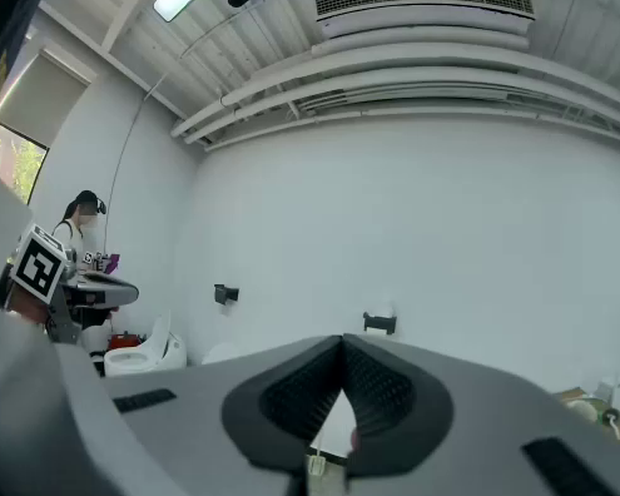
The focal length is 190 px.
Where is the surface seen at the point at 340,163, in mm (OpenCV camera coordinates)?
(200, -597, 1246)

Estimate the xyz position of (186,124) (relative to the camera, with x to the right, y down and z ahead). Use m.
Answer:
(-1.281, -1.201, 1.560)

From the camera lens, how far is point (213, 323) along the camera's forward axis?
4.920 ft

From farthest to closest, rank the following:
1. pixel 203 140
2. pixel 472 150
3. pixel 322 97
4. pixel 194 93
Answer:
pixel 203 140, pixel 194 93, pixel 322 97, pixel 472 150

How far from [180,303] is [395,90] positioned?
8.679ft

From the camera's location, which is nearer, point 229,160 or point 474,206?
point 474,206

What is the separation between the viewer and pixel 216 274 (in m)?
1.579

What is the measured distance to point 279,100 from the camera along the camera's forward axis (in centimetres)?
121.5

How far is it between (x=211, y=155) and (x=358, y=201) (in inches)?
77.62

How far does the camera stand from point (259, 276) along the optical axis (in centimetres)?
135.7

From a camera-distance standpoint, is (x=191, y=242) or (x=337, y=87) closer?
(x=337, y=87)

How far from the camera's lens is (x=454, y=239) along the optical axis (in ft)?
2.724

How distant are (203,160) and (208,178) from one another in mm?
405

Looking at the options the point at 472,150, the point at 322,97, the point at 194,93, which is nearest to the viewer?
the point at 472,150

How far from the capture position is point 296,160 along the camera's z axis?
1432 mm

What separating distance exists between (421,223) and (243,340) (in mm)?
1441

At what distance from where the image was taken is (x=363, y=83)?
3.065 feet

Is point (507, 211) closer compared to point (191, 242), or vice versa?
point (507, 211)

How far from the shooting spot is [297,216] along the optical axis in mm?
1311

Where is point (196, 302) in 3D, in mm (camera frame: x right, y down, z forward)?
(-1075, 505, 1654)

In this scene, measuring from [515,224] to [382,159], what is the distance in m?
0.908

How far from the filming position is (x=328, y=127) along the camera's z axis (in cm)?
136.6

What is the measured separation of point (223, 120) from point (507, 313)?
8.273 feet
